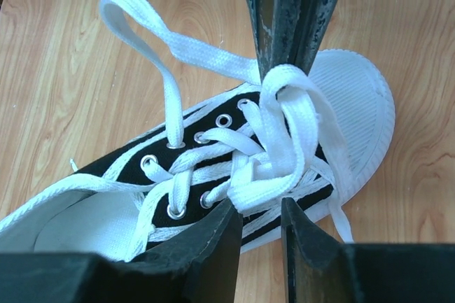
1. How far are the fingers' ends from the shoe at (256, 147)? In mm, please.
29
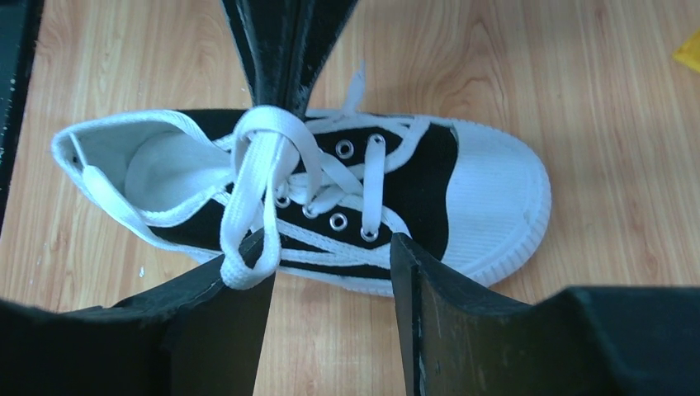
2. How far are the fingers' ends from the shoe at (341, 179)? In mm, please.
33
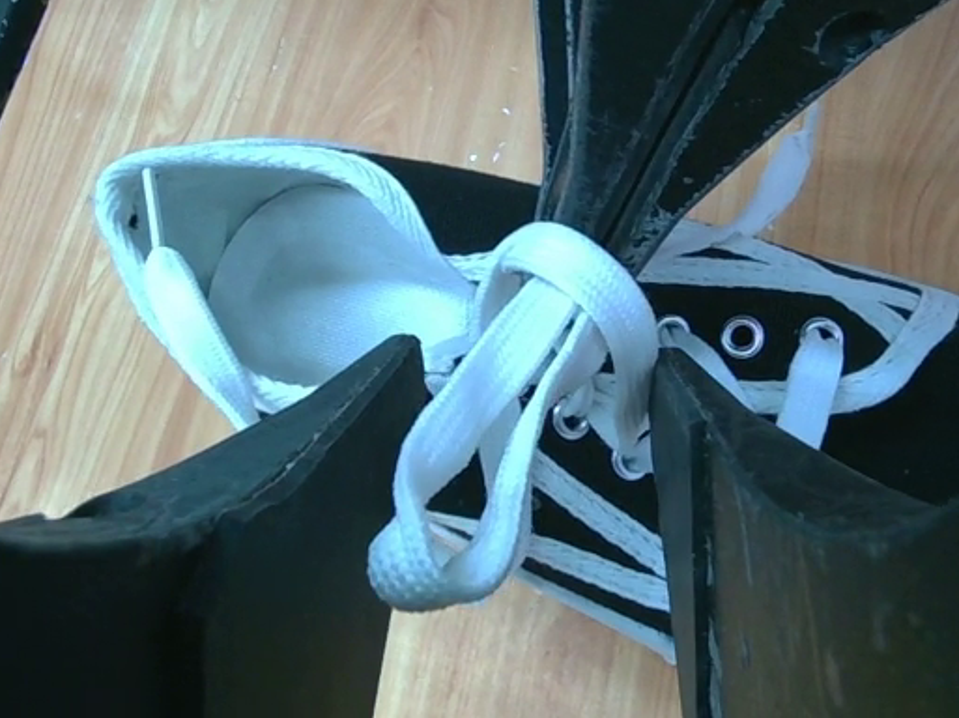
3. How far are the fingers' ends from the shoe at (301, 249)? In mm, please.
85
